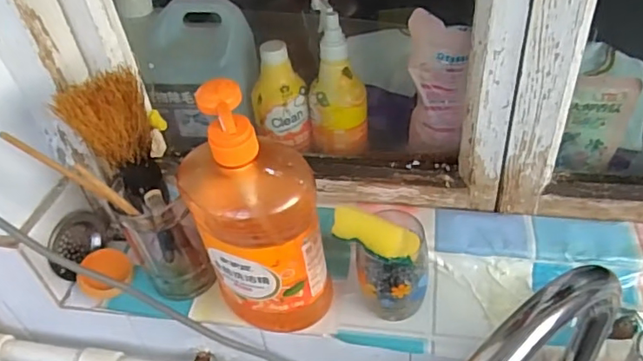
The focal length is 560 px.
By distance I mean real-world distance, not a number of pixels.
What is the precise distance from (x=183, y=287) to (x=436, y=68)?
0.348 m

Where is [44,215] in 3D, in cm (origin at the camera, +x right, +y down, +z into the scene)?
(-28.3, 3.6, 56.9)

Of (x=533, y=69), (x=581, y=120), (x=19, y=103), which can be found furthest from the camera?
(x=581, y=120)

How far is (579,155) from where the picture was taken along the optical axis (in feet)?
2.002

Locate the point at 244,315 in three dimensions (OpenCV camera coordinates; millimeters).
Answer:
(-77, 135, 558)

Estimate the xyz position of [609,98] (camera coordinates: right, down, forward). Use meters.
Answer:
(0.289, -0.082, 0.559)

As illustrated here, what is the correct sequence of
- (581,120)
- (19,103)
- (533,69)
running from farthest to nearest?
(581,120) > (19,103) > (533,69)

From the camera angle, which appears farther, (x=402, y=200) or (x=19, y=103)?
(x=402, y=200)

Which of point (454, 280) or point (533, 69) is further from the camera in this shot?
point (454, 280)

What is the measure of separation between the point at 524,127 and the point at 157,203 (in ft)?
1.111

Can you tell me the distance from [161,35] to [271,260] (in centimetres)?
31.2

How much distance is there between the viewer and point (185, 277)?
0.578m

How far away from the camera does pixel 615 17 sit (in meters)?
1.854

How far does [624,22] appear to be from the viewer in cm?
185.2

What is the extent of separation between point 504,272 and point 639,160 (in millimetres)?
241

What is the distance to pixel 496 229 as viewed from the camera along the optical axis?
1.891ft

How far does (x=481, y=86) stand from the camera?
502mm

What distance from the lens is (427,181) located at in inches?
23.48

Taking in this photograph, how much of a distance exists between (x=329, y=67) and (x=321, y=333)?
278 millimetres

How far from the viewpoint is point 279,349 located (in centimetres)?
57.8

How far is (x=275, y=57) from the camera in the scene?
60.8cm

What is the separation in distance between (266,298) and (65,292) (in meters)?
0.244

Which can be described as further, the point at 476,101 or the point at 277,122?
the point at 277,122
